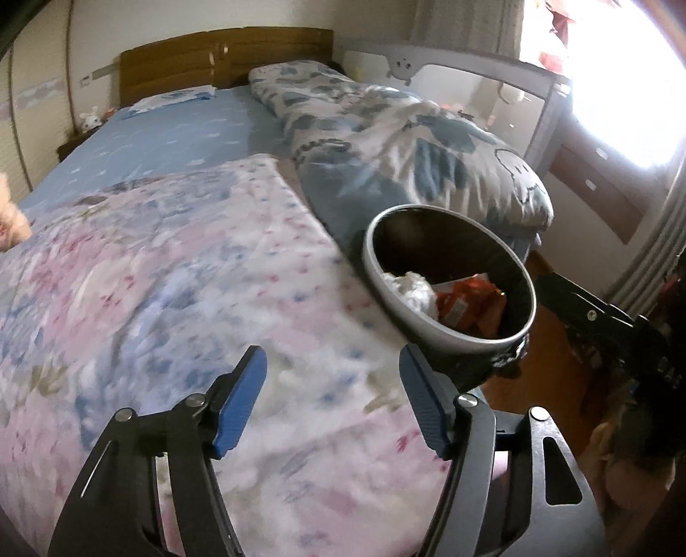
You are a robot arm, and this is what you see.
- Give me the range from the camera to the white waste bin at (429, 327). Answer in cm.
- 18.8 cm.
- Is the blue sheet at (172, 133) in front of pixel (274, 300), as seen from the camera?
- Nope.
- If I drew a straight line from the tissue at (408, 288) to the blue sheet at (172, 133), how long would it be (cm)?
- 102.9 cm.
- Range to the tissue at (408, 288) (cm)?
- 24.2 cm.
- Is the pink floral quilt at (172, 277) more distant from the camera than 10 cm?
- Yep.
